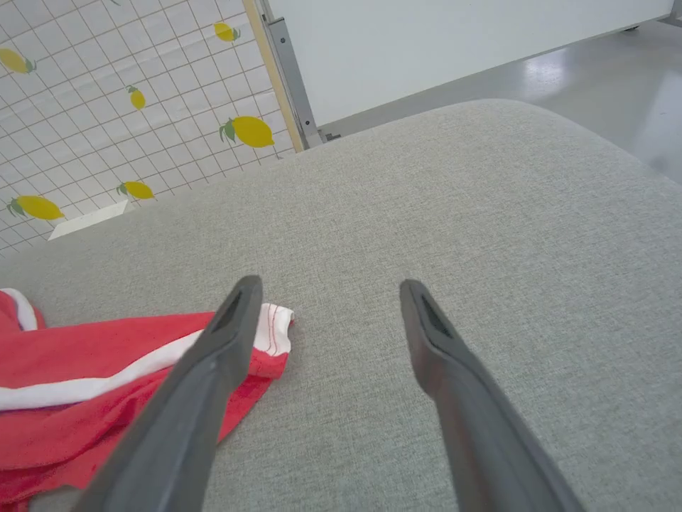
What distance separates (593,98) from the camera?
949 millimetres

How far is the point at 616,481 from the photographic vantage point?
0.14m

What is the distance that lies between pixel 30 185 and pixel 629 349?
43.38 inches

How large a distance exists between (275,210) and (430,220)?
13.5 centimetres

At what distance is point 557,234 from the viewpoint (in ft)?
0.77

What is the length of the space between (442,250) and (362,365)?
0.10 meters

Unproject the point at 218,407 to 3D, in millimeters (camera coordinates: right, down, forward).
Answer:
(-26, 32, 72)

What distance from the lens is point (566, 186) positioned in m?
0.27

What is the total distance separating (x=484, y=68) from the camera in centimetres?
102.2

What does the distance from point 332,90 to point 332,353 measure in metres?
0.92

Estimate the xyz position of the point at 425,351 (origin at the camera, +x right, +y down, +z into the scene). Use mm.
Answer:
(20, 23, 85)

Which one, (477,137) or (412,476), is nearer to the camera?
(412,476)

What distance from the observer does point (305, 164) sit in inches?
14.57

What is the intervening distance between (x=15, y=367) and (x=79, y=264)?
0.474 feet

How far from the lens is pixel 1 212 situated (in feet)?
2.67

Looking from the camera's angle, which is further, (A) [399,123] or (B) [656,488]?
(A) [399,123]

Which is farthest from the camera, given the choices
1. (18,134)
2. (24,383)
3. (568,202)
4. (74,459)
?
(18,134)

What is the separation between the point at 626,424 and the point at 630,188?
17.4 centimetres

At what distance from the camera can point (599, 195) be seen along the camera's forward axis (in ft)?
0.83

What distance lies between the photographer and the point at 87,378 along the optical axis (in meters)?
0.19

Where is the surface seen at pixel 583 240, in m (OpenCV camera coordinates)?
(0.151, -0.010, 0.227)

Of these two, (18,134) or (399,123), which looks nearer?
(399,123)

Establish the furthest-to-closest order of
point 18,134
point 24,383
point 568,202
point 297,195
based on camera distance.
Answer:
point 18,134
point 297,195
point 568,202
point 24,383
